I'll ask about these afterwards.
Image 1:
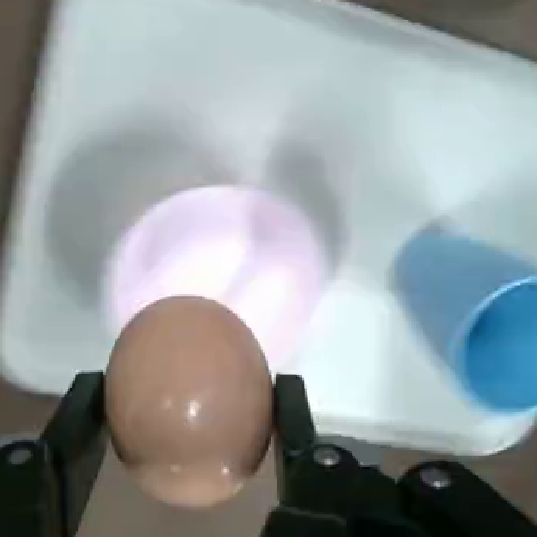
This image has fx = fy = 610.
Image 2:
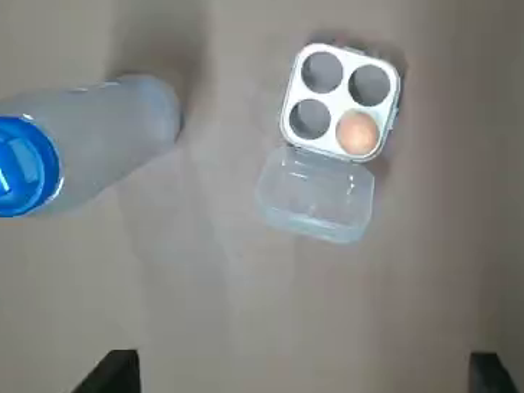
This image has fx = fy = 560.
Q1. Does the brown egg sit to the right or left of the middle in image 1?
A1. left

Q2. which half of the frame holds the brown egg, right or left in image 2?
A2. right

